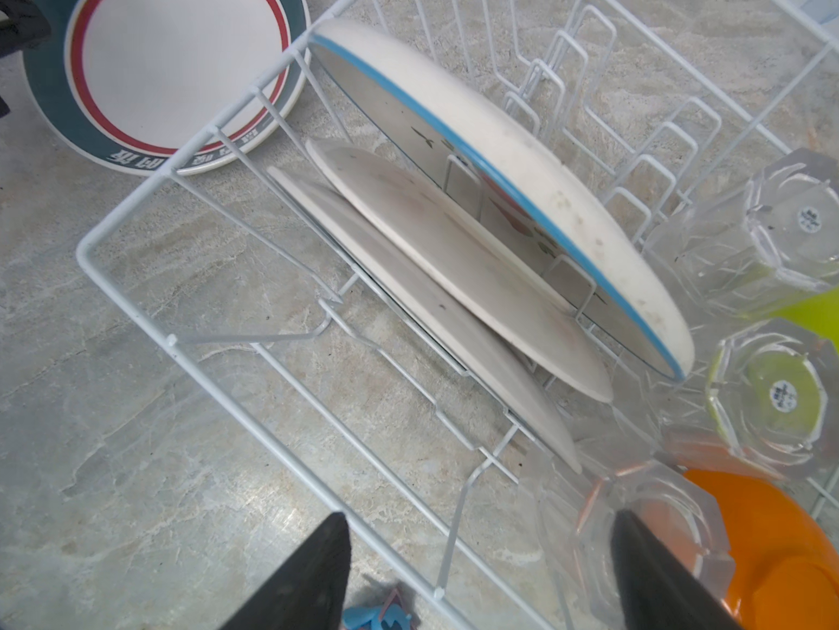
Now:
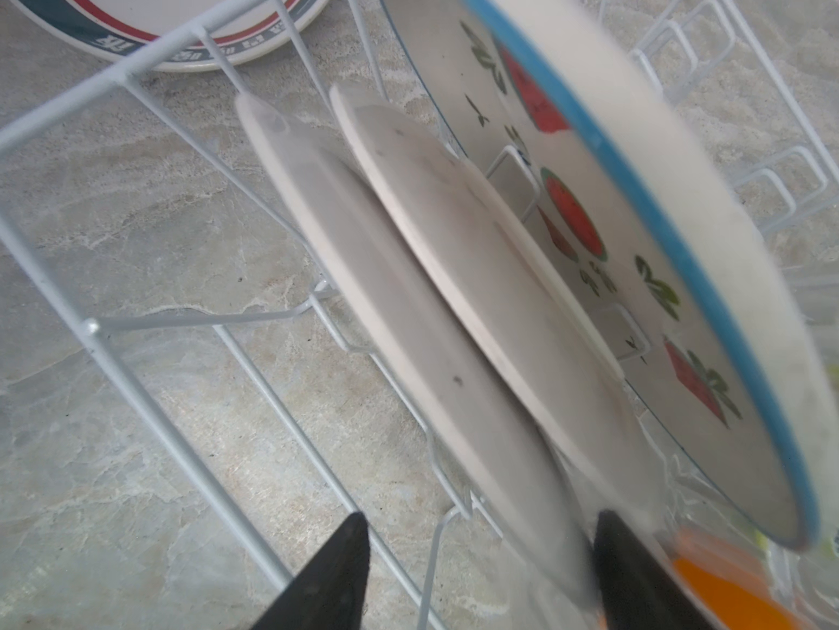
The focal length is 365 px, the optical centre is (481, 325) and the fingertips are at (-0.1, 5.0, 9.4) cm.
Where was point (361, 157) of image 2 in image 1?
[332, 171]
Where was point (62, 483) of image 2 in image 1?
[155, 509]
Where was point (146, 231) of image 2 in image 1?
[190, 297]
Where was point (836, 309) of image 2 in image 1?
[736, 213]
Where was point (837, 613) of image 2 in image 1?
[790, 456]
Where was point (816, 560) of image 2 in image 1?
[762, 416]
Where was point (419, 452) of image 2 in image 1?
[437, 429]
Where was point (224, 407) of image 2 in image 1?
[270, 423]
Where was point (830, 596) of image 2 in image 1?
[782, 444]
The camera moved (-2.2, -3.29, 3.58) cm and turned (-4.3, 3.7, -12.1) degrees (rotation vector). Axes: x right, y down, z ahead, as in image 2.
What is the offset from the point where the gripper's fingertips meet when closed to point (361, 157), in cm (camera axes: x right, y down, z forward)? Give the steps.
Match in image 1: (332, 171)
Lens distortion: small, but non-square pixels can throw off triangulation
Depth ≈ 7.5 cm
Right of the camera ≈ -2.5 cm
Down from the camera ≈ -3.2 cm
From the fingertips = (right, down, depth) - fingertips = (-2.5, -3.2, 7.5) - (-0.1, 5.0, 9.4) = (-2.4, -8.2, -1.9) cm
Between the fingers? no
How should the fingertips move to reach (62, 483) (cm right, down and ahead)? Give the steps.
Match in image 1: (155, 509)
Lens distortion: small
Corrected for the turn = (155, 509) rotated by (4.3, -3.7, 12.1) degrees = (90, 410)
Parallax in y = 410 - 483 = -73 px
Pixels from centre = 410 - 325 = 85 px
Depth = (focal length * move down - pixels from centre * move ahead) / parallax = (365 * (-3.29) - 85 * 3.58) / (-73) = (-1200.85 - 304.3) / (-73) = -1505.15 / (-73) = 20.6 cm
Right of the camera ≈ -23.7 cm
Down from the camera ≈ 8.4 cm
From the fingertips = (right, down, depth) - fingertips = (-23.7, 8.4, 20.6) - (-0.1, 5.0, 9.4) = (-23.6, 3.4, 11.2) cm
Between the fingers? no
